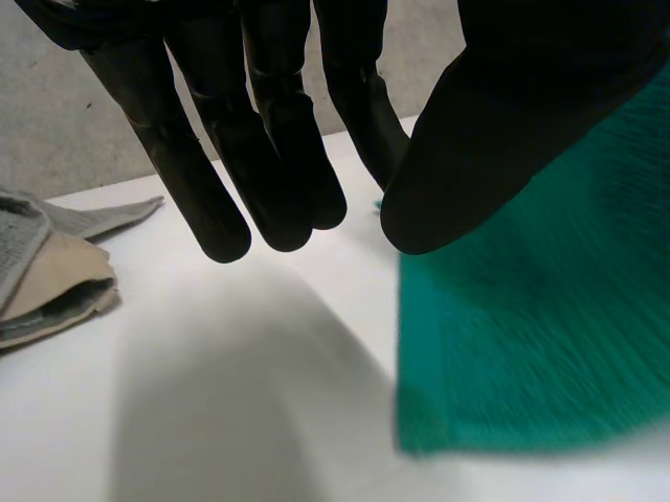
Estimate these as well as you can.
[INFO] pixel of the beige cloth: <52, 276>
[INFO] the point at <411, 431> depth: 5.3 inches
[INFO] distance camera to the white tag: not in this picture
